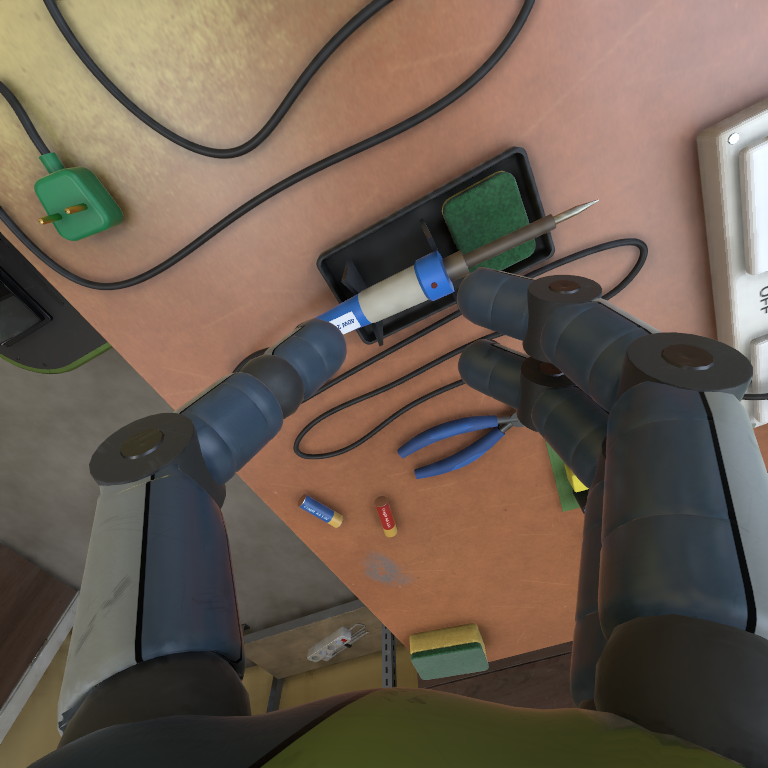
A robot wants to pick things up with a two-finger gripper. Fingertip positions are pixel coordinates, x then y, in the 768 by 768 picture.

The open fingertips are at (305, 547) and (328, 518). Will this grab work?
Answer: No

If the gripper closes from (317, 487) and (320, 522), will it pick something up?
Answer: Yes

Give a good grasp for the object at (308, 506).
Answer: [[287, 487], [353, 525]]

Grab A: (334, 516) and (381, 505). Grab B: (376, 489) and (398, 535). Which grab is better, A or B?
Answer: B

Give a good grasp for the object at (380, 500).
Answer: [[370, 516], [403, 510]]

